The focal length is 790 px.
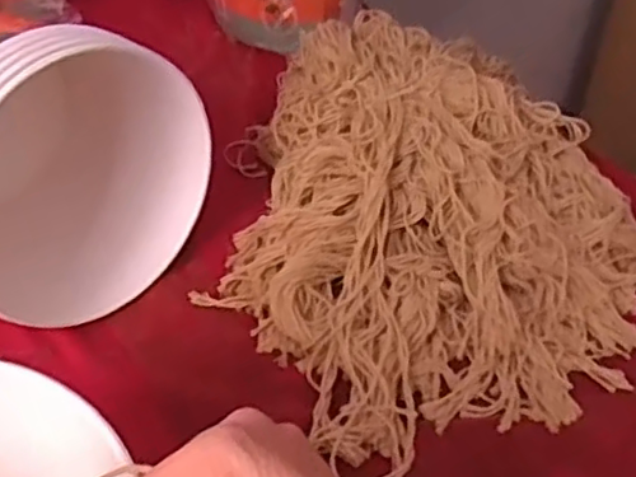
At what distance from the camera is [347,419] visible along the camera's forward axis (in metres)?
0.423

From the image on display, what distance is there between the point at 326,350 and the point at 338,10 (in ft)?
1.220

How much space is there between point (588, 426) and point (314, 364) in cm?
15.6

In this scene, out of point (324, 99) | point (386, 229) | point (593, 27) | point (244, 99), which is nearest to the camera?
point (386, 229)

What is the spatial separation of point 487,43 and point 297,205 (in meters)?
1.422

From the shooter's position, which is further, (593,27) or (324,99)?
(593,27)

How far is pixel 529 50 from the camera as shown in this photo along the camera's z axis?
69.06 inches

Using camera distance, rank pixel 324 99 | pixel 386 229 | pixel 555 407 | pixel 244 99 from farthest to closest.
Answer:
pixel 244 99
pixel 324 99
pixel 386 229
pixel 555 407

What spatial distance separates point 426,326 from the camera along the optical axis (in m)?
0.462

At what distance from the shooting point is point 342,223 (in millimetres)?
482

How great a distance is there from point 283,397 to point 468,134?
0.208 m

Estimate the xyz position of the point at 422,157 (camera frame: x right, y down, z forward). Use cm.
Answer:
(6.6, -5.1, 49.8)

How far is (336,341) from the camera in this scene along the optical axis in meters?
0.453

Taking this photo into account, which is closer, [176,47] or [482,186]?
[482,186]

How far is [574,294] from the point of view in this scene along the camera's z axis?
483 millimetres

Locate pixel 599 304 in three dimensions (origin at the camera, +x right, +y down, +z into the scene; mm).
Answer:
(174, 41, 487)

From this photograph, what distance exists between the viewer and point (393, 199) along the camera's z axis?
496 millimetres

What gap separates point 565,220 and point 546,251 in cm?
3.8

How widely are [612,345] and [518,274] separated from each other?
0.232ft

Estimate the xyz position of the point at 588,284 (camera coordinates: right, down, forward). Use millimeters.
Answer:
(166, 28, 484)

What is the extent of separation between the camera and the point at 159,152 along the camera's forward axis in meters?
0.464

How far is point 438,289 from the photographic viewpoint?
47.4cm

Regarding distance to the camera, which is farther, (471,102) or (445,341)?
(471,102)
